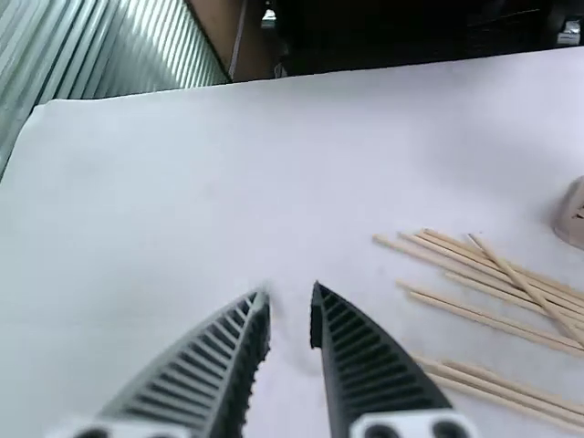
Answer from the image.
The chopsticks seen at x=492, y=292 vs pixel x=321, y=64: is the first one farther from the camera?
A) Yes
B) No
B

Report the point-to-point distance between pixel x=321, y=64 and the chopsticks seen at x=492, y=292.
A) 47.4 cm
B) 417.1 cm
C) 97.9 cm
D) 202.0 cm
A

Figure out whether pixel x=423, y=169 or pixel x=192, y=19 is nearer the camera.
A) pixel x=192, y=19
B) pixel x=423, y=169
B

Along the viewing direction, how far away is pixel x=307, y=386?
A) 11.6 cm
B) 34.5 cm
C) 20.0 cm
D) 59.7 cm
B

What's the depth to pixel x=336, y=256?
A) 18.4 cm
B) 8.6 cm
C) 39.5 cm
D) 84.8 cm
C

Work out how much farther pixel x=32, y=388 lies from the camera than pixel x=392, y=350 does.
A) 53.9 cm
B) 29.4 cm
B

